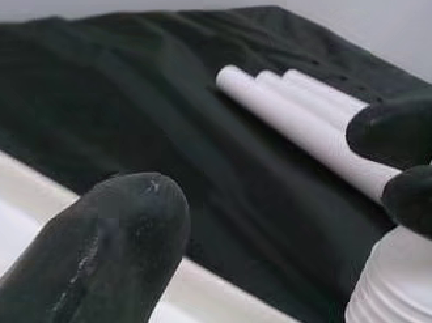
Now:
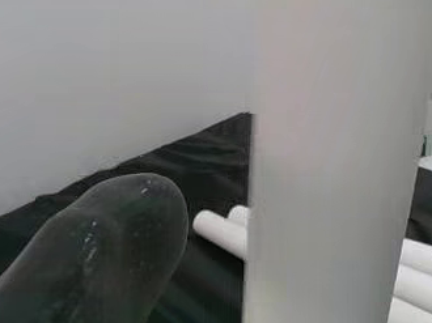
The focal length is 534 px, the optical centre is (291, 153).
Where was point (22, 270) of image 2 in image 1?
on the gripper
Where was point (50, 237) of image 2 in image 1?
on the gripper
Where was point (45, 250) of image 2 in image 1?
on the gripper
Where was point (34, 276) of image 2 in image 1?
on the gripper
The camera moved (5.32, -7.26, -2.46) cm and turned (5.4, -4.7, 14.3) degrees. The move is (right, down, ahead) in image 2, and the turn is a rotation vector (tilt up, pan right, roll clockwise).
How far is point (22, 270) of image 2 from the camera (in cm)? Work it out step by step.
Same point in image 1: it moves with the camera, so can't triangulate
Depth ≈ 6.5 cm
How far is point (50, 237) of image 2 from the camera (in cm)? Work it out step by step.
Same point in image 1: it moves with the camera, so can't triangulate
Depth ≈ 7.1 cm
